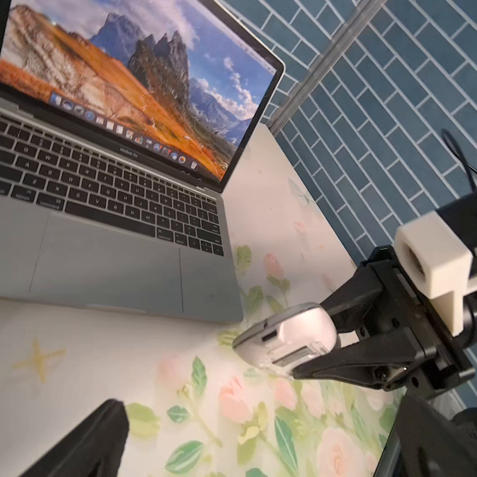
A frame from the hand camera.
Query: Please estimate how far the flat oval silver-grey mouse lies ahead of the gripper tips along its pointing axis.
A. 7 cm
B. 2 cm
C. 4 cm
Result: A
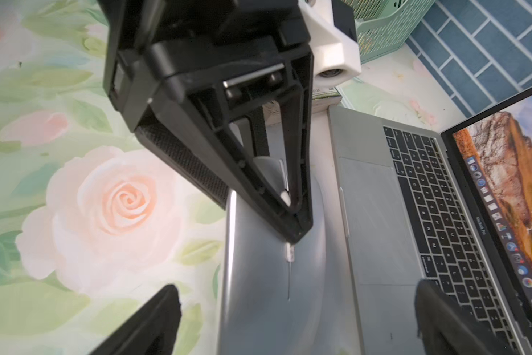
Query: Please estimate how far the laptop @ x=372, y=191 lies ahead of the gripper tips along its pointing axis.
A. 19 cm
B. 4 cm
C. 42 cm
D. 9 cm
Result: A
